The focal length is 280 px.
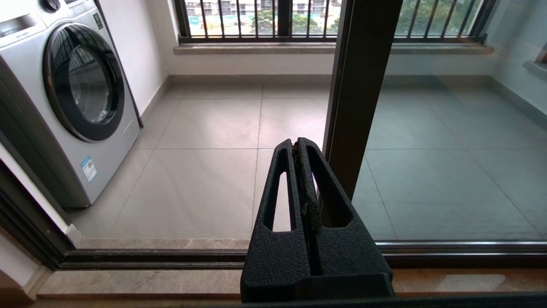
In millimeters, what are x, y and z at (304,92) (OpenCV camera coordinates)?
(272, -508, 2291)

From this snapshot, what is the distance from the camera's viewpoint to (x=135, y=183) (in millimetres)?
1458

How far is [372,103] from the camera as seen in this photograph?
549 mm

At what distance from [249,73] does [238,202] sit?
4.453ft

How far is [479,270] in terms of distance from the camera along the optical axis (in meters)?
0.93

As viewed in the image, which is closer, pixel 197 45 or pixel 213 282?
pixel 213 282

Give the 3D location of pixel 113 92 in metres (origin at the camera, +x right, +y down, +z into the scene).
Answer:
(-0.758, -0.294, 1.312)

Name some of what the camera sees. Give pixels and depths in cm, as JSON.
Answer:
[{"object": "floor track", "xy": [149, 257], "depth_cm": 99.2}]

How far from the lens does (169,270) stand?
3.201 feet

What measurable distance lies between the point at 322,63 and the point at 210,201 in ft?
5.18

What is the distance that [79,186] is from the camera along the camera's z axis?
1.13m

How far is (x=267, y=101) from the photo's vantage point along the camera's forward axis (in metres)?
2.17

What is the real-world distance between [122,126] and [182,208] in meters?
0.52

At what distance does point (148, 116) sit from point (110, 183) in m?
0.59

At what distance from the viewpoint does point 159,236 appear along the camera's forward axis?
1207 mm

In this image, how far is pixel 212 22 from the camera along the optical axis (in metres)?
2.30

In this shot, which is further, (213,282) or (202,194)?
(202,194)

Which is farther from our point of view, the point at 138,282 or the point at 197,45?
the point at 197,45
